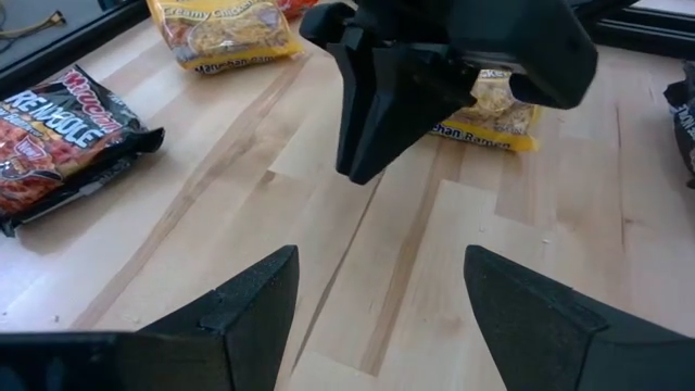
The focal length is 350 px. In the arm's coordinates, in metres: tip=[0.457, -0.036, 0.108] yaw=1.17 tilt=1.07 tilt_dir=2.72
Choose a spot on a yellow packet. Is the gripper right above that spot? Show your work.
Yellow packet: pixel (223, 34)
Spot straight below the gripper: (360, 365)
Gap right in the picture ≈ -0.134 m
Gap up in the picture ≈ 0.290 m
Picture right, in the arm's axes = (cos(yaw), sin(yaw)) = (cos(1.17), sin(1.17)) = (0.390, 0.921)
Picture up, in the arm's axes = (-sin(yaw), cos(yaw)) = (-0.921, 0.390)
Move = gap right * picture right + gap up * picture up = -0.134 * (0.390, 0.921) + 0.290 * (-0.921, 0.390) = (-0.319, -0.010) m
Target = tip + move = (0.457, -0.036) + (-0.319, -0.010) = (0.138, -0.046) m
Length of the move = sqrt((-0.319)^2 + (-0.010)^2) = 0.319 m
Lined up (within 0.02 m)? 0.319 >= 0.02, so no
